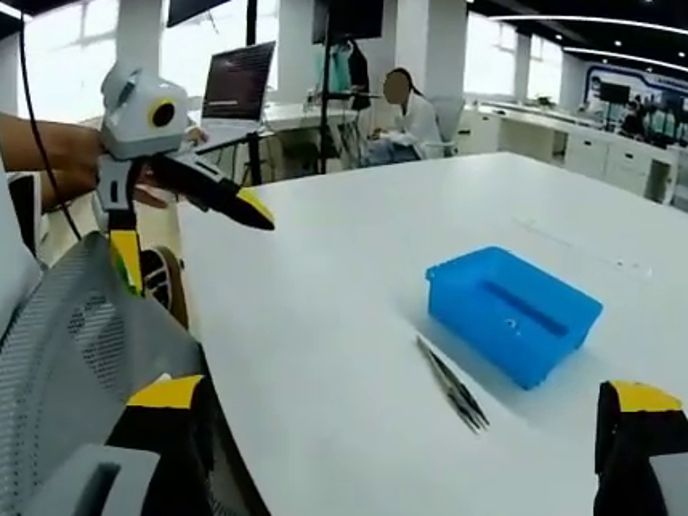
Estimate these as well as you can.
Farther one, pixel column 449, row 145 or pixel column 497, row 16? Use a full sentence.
Comparing pixel column 449, row 145 with pixel column 497, row 16, the object at greater depth is pixel column 497, row 16.

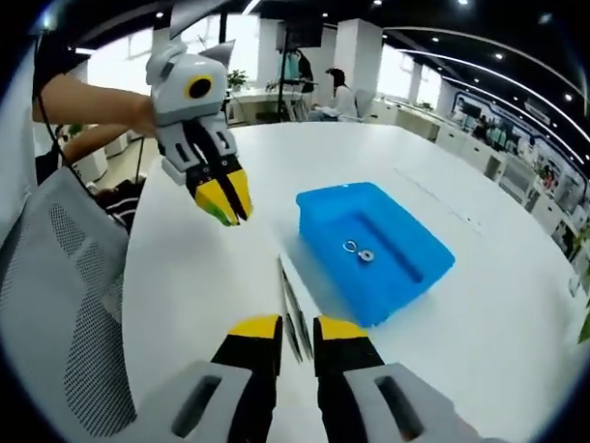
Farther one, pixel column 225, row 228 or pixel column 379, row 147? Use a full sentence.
Comparing pixel column 225, row 228 with pixel column 379, row 147, the object at greater depth is pixel column 379, row 147.

